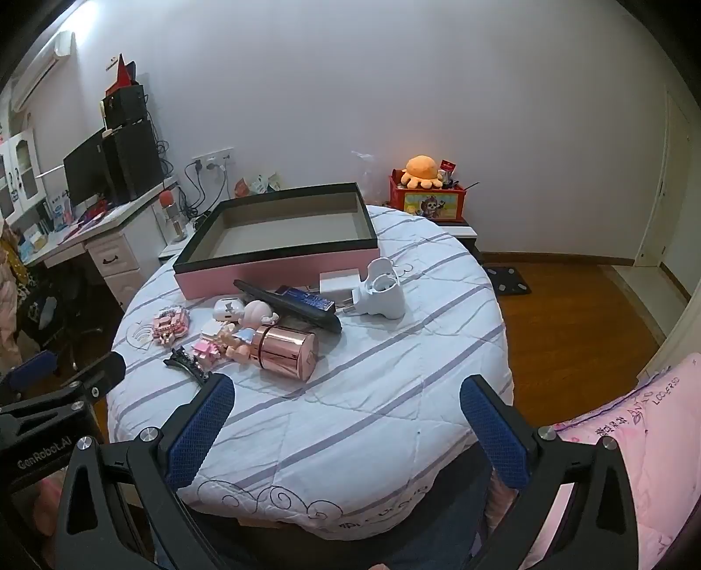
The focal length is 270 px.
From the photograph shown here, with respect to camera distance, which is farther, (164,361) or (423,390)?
(164,361)

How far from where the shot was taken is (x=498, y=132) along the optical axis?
1.035m

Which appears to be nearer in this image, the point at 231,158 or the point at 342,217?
the point at 342,217

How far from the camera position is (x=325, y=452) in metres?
0.188

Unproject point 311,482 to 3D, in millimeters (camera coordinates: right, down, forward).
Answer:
(-26, 138, 171)

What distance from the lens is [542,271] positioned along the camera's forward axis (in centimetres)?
150.0

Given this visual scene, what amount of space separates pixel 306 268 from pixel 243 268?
0.081 meters

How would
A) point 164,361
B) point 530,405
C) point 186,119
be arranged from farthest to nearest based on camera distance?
1. point 186,119
2. point 530,405
3. point 164,361

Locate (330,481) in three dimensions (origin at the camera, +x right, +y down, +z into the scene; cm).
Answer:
(-1.1, 13.7, 17.2)

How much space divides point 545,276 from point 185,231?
2175 millimetres

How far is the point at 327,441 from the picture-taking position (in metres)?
0.196

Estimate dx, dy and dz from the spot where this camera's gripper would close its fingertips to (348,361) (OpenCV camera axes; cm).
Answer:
(0.2, 2.2, 12.7)

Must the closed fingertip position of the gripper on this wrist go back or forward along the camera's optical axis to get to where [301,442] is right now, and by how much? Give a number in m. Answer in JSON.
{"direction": "forward", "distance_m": 0.066}

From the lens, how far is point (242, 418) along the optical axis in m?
0.213

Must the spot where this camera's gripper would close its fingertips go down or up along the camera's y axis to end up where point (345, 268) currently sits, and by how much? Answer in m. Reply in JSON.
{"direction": "up", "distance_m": 0.077}

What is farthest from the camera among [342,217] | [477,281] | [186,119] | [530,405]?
[186,119]

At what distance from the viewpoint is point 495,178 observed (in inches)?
47.44

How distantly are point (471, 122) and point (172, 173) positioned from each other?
1588mm

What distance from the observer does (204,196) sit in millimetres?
1248

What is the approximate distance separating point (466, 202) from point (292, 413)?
145.0cm

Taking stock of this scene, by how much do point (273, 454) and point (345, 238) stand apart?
0.338 metres

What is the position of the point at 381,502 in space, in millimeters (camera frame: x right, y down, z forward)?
(28, 159, 169)

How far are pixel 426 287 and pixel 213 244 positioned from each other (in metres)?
0.373

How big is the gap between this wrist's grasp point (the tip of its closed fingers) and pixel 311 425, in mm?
107

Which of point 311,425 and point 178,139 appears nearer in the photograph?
point 311,425

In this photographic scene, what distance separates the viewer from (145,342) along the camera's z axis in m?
0.286

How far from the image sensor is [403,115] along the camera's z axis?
1023 millimetres
